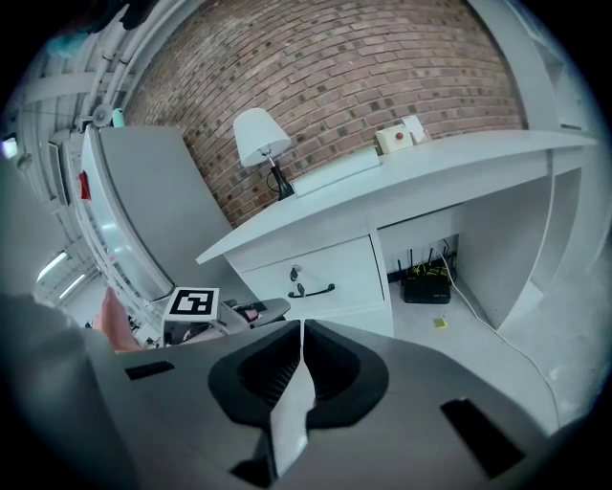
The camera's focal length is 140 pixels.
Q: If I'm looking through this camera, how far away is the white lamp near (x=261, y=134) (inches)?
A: Looks like 15.5 inches.
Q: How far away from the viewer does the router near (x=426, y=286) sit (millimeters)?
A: It's about 642 millimeters away.
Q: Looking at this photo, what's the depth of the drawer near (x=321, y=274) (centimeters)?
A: Approximately 27.8 centimeters.
